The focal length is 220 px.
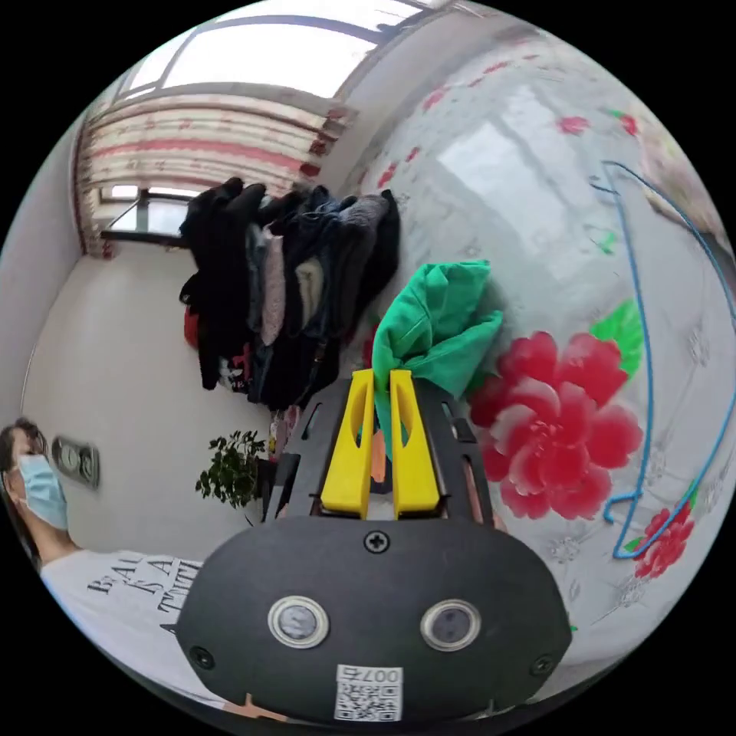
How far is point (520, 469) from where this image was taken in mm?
196

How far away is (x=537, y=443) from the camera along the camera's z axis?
18.8cm

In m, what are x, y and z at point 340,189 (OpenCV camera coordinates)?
(-0.186, -1.296, 1.182)

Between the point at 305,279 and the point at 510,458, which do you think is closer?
the point at 510,458

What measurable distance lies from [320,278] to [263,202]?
24.0cm

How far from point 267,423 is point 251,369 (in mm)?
1001

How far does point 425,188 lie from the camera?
1.420 ft

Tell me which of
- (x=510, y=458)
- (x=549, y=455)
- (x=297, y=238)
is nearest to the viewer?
(x=549, y=455)

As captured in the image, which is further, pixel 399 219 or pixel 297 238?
pixel 399 219

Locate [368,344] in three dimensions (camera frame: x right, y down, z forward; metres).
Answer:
(0.003, -0.077, 0.549)

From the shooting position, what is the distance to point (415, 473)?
66mm

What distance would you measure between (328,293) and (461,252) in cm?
32.0

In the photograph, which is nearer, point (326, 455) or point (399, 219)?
point (326, 455)

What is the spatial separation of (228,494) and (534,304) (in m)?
1.312

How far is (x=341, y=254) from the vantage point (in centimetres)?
40.4

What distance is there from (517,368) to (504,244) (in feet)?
0.623

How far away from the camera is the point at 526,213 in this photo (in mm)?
212

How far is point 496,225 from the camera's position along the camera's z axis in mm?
261

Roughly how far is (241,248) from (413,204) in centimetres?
44.9

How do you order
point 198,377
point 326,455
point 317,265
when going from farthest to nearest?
point 198,377 → point 317,265 → point 326,455

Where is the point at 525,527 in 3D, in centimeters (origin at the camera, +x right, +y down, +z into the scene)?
(17.9, 17.2, 16.7)

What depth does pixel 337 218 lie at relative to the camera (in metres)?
0.374

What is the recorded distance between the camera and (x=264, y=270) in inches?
14.85
